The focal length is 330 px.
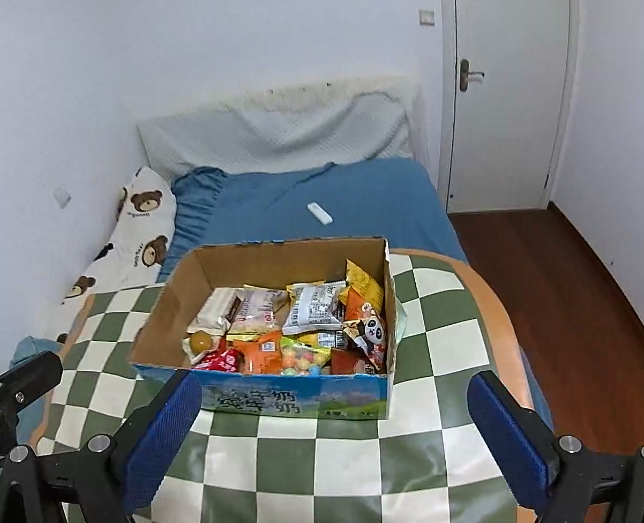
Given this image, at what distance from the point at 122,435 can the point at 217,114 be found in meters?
1.75

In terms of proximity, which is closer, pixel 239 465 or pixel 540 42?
pixel 239 465

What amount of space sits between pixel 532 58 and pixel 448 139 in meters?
0.74

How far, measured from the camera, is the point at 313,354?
0.43 m

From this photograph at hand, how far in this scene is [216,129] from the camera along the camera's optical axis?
158.8 centimetres

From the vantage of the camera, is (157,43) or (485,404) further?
(157,43)

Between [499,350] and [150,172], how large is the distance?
5.473ft

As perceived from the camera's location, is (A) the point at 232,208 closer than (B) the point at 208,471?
No

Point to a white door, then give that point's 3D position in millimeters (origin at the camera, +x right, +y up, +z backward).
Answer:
(506, 75), at (991, 1035, -1398)

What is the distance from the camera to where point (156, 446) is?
74mm

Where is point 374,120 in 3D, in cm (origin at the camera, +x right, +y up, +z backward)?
(25.9, 71.2, -154.9)

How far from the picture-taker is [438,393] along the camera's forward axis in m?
0.37

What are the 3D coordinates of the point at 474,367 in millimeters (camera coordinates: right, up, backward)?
(195, -134, -377)

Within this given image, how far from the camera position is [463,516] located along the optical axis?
0.26 metres

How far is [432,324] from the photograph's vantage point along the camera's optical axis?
0.45 metres

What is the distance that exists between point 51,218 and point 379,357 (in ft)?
4.21

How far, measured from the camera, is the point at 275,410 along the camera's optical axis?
0.38m

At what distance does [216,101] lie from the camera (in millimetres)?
1515
